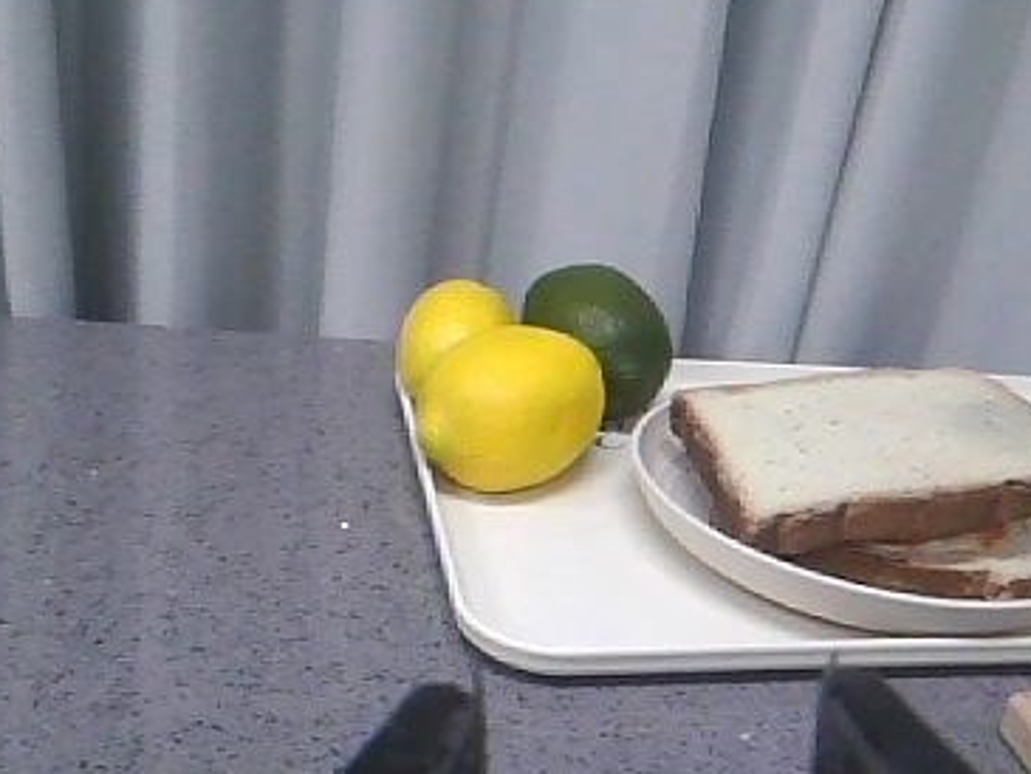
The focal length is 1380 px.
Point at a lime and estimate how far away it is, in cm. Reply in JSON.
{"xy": [588, 300], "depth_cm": 61.0}
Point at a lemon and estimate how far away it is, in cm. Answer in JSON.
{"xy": [512, 399], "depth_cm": 52.2}
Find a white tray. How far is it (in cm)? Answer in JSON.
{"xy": [569, 583], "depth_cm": 49.3}
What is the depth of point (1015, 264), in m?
0.809
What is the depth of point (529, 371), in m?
0.529
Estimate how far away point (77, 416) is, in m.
0.566
